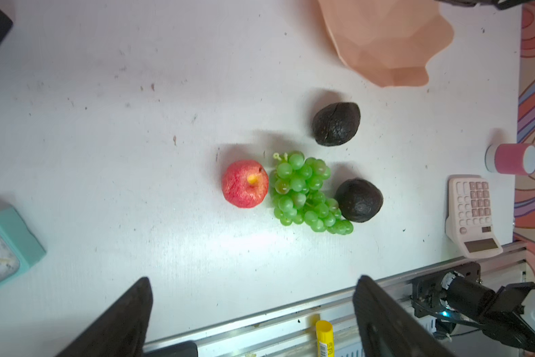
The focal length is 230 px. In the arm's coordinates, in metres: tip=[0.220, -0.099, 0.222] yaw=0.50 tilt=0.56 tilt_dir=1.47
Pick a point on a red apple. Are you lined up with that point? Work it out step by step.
Red apple: at (246, 177)
Going straight down, the gripper lands at: (192, 202)
Gap right in the image ≈ 0.057 m
Gap up in the image ≈ 0.033 m
Image right, in the arm's axes = (cos(yaw), sin(yaw)) = (cos(0.50), sin(0.50)) = (0.878, 0.479)
Image up, in the arm's axes = (-sin(yaw), cos(yaw)) = (-0.479, 0.878)
Move = gap right * image right + gap up * image up = 0.057 * (0.878, 0.479) + 0.033 * (-0.479, 0.878) = (0.034, 0.056) m
New position = tip + move = (0.220, -0.099) + (0.034, 0.056) = (0.254, -0.043) m
Length of the move = sqrt(0.034^2 + 0.056^2) = 0.066 m
Lined up (within 0.02 m)? 0.066 >= 0.02, so no
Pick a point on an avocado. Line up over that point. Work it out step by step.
Avocado: at (337, 120)
Going straight down, the gripper lands at: (192, 202)
Gap right in the image ≈ 0.180 m
Gap up in the image ≈ 0.101 m
Image right, in the arm's axes = (cos(yaw), sin(yaw)) = (cos(0.50), sin(0.50)) = (0.878, 0.479)
Image up, in the arm's axes = (-sin(yaw), cos(yaw)) = (-0.479, 0.878)
Move = gap right * image right + gap up * image up = 0.180 * (0.878, 0.479) + 0.101 * (-0.479, 0.878) = (0.110, 0.175) m
New position = tip + move = (0.220, -0.099) + (0.110, 0.175) = (0.330, 0.076) m
Length of the move = sqrt(0.110^2 + 0.175^2) = 0.207 m
Lined up to begin with (within 0.02 m)? 0.207 >= 0.02, so no
